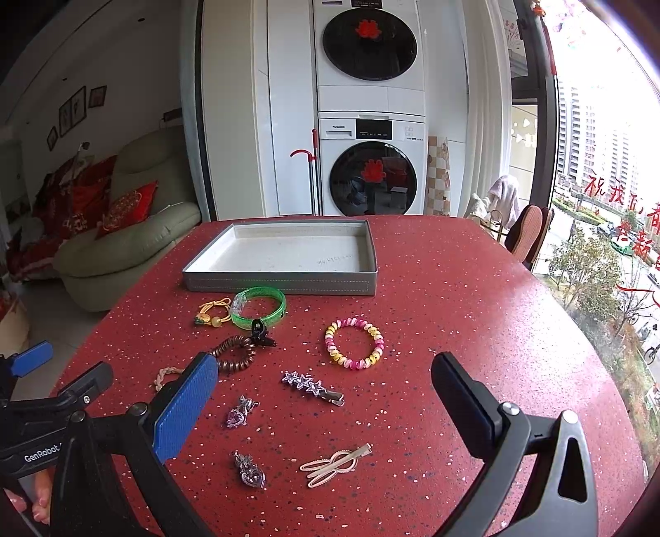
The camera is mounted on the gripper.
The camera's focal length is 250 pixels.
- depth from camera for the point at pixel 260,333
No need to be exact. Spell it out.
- twenty-seven centimetres
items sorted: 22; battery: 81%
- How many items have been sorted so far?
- So far, 22 items have been sorted.
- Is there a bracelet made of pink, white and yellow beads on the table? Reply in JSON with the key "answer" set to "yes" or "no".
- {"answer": "yes"}
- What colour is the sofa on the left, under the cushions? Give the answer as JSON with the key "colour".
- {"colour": "green"}
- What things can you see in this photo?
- There is a red speckled table with a shallow tray, several bracelets, hair clips and hair ties on it, with a sofa, cushions, two stacked front-loading machines, chairs and a window behind.
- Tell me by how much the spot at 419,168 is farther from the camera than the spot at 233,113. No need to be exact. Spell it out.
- thirty-five centimetres
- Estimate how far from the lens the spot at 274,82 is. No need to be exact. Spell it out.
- one hundred six centimetres
